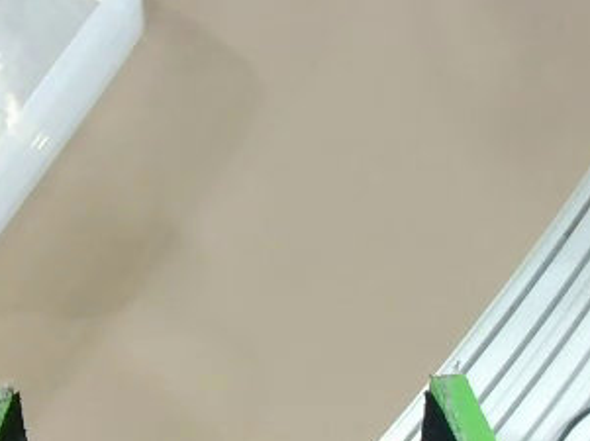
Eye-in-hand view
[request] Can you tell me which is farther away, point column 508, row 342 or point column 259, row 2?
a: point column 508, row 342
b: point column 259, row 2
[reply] a
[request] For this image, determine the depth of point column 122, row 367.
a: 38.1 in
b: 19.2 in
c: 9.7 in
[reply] b
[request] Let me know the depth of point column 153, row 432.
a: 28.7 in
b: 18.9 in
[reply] b
